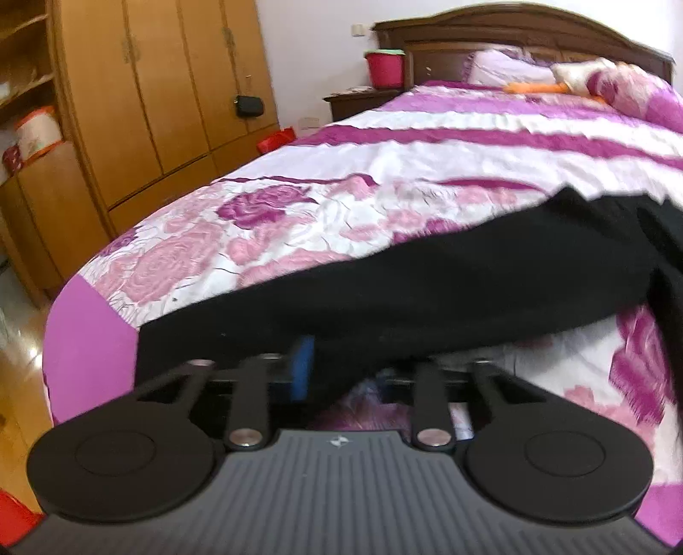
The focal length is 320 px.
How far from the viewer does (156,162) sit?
4.858 ft

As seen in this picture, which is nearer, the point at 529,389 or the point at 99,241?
the point at 529,389

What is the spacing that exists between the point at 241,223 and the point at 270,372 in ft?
0.83

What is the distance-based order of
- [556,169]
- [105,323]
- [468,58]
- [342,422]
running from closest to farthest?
1. [342,422]
2. [105,323]
3. [556,169]
4. [468,58]

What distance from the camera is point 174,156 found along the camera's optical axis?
62.12 inches

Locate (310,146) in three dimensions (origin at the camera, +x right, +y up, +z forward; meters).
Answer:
(-0.060, 0.247, 0.615)

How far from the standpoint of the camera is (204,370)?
0.09 meters

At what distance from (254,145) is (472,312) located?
2.33 m

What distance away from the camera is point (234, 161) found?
2019 millimetres

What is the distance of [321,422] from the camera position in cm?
12.5

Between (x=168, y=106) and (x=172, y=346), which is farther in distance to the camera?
(x=168, y=106)

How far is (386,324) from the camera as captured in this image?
0.15 meters

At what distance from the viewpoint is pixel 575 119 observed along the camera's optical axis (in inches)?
24.91

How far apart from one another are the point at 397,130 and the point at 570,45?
1770 millimetres

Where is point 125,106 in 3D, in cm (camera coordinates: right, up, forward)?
(-110.1, 83.1, 120.8)

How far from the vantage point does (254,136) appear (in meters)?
2.15

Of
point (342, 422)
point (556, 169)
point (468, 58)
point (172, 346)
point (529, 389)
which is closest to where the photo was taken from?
point (529, 389)

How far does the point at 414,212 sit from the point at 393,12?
211.3 cm

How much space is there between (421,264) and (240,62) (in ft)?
7.73

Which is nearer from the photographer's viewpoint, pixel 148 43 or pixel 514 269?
pixel 514 269

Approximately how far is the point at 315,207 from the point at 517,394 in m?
0.27

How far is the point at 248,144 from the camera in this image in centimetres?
211.5

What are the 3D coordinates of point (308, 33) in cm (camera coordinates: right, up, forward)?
(-23.4, 172.4, 188.1)
